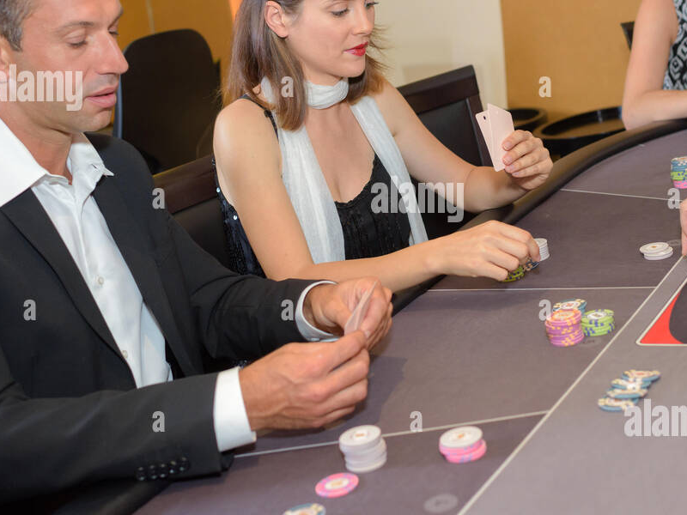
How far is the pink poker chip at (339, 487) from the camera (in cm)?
108.4
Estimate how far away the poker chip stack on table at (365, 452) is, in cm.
113.2
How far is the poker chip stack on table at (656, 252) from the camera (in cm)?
168.7
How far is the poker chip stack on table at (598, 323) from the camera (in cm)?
139.3
